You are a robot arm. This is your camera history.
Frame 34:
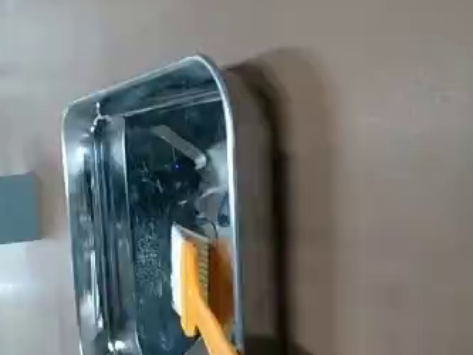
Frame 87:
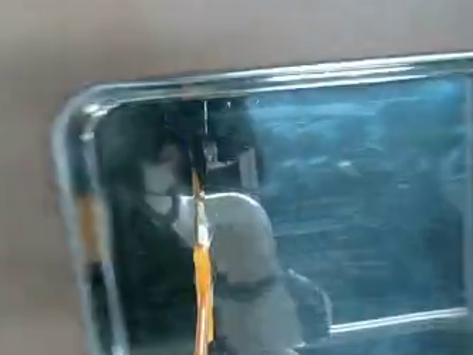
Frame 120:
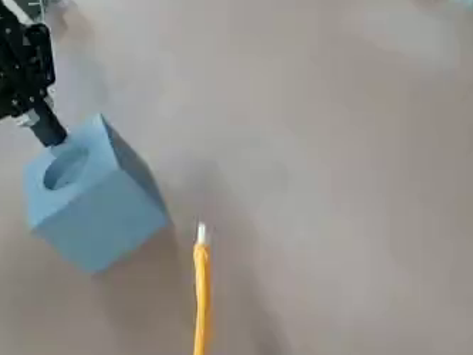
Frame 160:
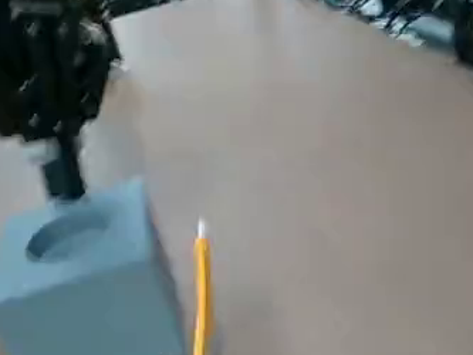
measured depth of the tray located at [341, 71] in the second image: 257 mm.
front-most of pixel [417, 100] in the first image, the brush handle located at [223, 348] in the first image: Pixel [417, 100] in the first image.
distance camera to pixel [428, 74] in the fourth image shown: 609 mm.
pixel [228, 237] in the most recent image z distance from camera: 417 mm.
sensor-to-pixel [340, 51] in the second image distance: 260 mm.
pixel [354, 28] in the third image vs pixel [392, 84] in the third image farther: Pixel [354, 28] in the third image.
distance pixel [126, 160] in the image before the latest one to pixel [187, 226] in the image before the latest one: 76 mm.
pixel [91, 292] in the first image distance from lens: 411 mm.
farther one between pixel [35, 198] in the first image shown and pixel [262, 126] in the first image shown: Pixel [35, 198] in the first image shown.
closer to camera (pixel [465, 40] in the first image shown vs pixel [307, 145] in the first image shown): Pixel [465, 40] in the first image shown.
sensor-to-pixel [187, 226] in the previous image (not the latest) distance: 470 mm.
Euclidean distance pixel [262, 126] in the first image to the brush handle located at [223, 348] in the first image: 77 mm.
